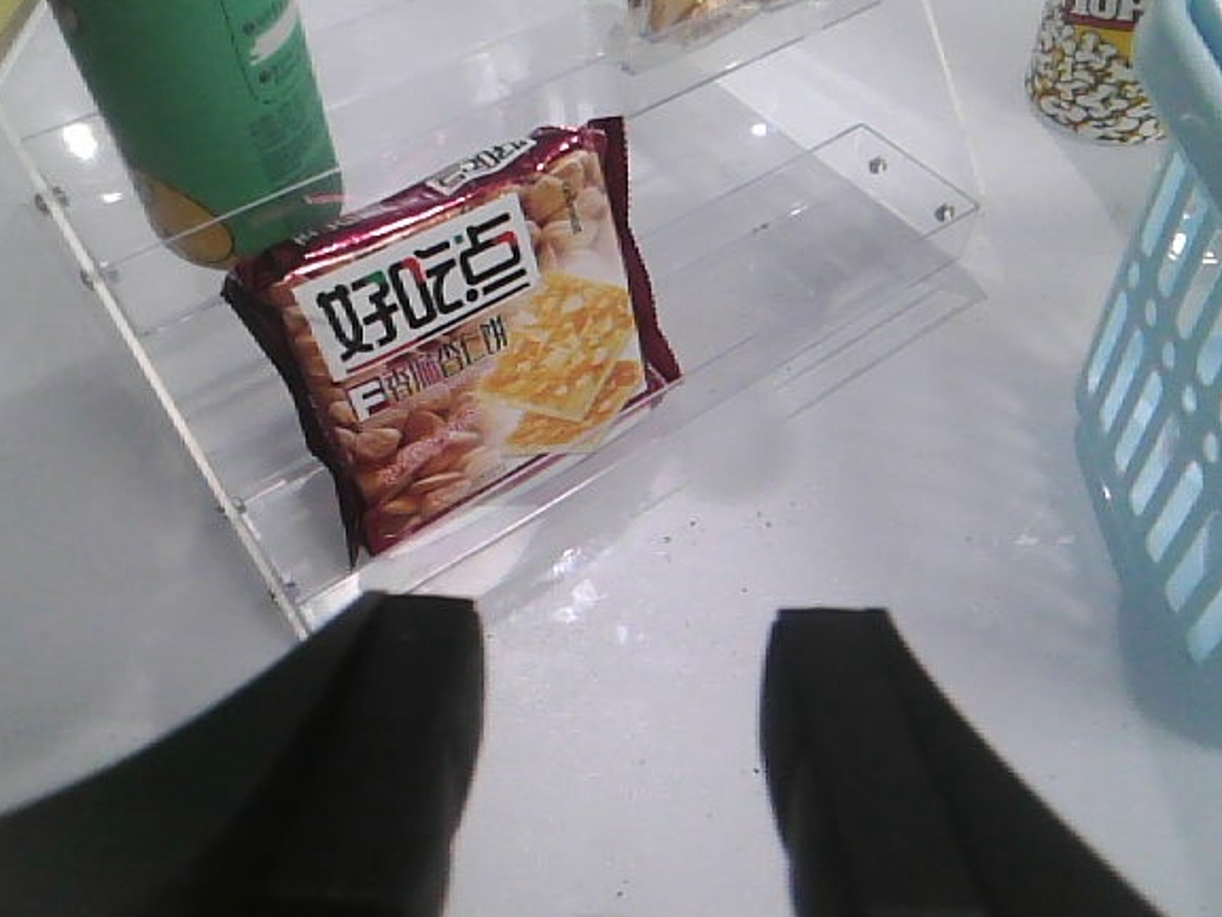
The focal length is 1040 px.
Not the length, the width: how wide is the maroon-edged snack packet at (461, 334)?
Approximately 13.5 cm.
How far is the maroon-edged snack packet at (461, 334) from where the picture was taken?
Approximately 35.2 cm.
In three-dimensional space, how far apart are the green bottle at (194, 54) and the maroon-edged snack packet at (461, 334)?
Approximately 11.4 cm.
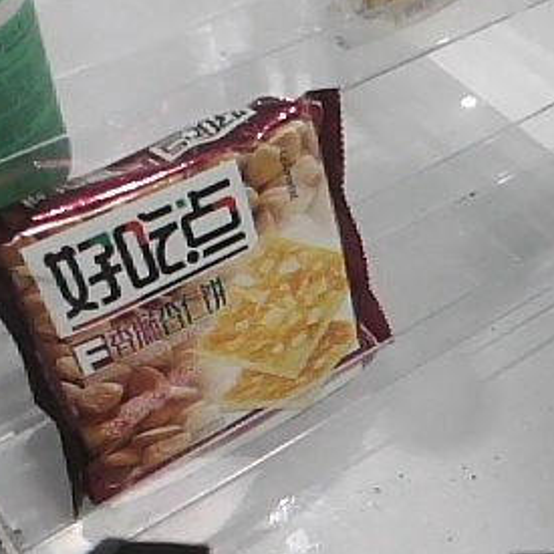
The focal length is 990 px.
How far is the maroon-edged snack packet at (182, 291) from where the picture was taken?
Approximately 35.0 cm.
